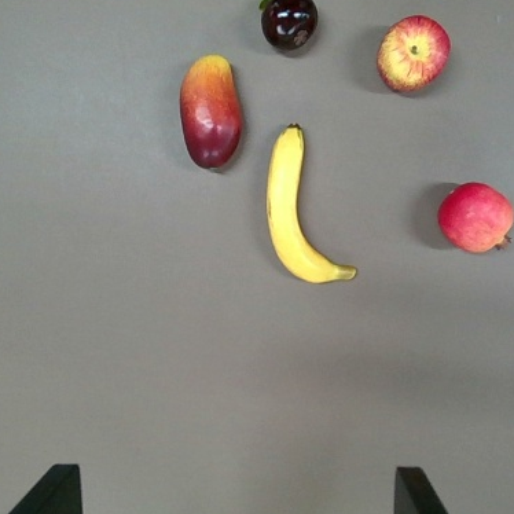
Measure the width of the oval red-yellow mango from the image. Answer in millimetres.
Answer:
70
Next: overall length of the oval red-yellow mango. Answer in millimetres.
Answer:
121
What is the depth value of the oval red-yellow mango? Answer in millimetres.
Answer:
576
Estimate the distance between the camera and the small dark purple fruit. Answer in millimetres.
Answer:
560
